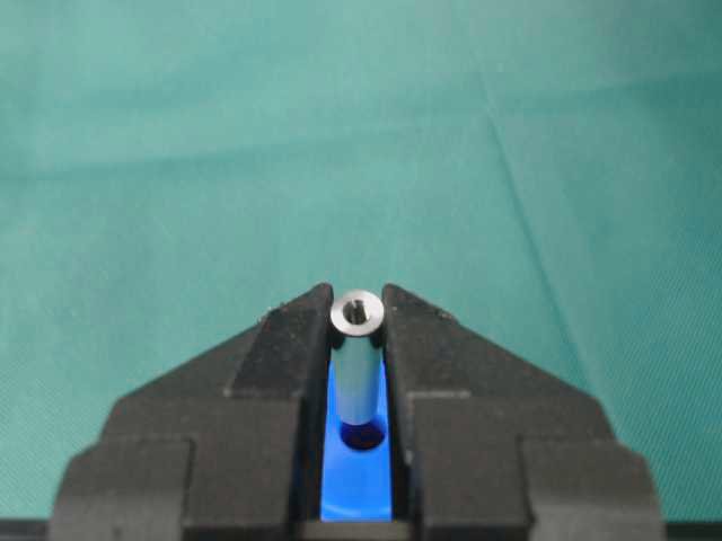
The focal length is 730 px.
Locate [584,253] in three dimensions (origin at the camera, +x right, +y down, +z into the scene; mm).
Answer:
(91, -11, 291)

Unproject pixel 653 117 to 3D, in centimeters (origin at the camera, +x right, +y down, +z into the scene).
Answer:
(13.3, -7.3, 32.7)

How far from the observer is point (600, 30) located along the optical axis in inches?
14.11

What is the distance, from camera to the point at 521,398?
0.096m

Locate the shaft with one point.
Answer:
(359, 366)

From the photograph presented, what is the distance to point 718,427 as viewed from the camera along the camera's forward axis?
25.0 cm

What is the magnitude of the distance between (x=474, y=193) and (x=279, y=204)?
3.25 inches

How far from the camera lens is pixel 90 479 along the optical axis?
79mm

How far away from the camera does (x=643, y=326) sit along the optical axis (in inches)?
10.72

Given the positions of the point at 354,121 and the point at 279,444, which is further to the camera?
the point at 354,121

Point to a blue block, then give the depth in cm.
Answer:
(354,480), 20.4 cm

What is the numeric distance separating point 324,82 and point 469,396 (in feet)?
0.908

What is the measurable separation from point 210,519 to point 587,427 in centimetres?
4.5

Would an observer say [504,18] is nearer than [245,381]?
No

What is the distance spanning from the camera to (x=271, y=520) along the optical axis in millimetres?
79

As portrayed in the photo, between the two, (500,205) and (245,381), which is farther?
(500,205)

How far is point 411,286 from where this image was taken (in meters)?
0.286

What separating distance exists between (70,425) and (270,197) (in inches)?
4.74

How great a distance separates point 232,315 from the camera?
28.4 centimetres
